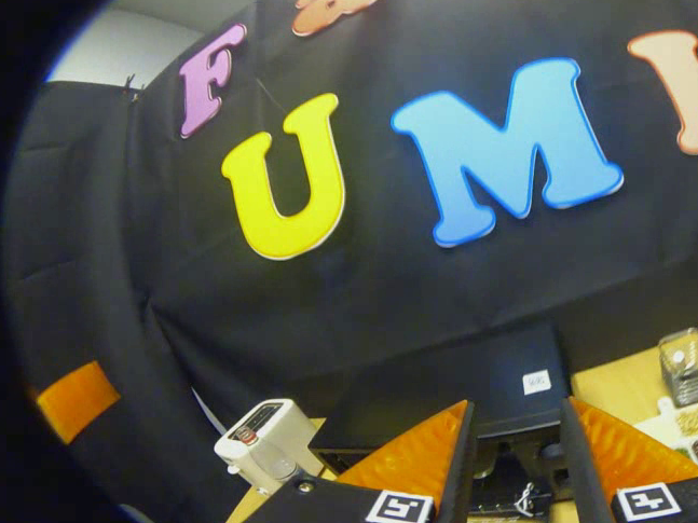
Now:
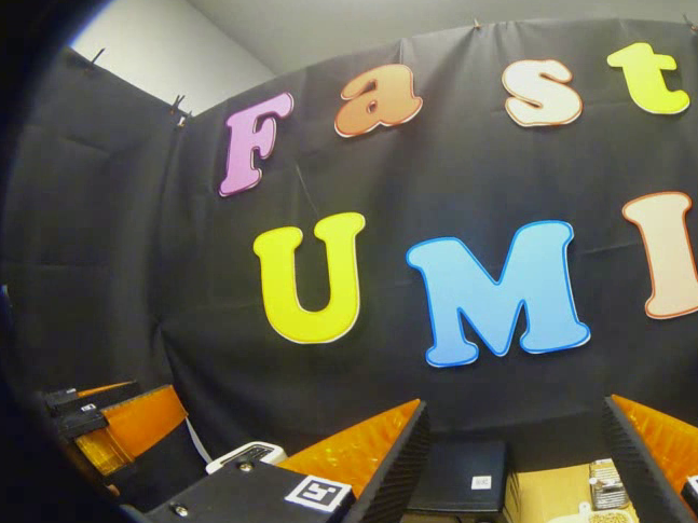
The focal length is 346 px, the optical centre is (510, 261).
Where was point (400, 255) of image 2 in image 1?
[384, 123]
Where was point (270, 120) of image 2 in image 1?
[223, 52]
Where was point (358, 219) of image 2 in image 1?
[330, 99]
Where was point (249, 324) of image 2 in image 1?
[231, 257]
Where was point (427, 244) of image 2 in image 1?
[413, 104]
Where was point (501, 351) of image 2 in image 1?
[522, 210]
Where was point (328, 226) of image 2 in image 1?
[298, 118]
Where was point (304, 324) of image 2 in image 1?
[287, 233]
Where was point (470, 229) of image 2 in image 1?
[461, 80]
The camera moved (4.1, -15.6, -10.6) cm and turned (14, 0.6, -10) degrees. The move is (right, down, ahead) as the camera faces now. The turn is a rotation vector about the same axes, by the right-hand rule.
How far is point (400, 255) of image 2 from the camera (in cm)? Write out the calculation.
In image 1: (384, 123)
Lens distortion: too large to triangulate
Estimated depth ≈ 70.9 cm
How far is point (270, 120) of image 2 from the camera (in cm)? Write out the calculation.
In image 1: (223, 52)
Lens distortion: too large to triangulate
Estimated depth ≈ 72.6 cm
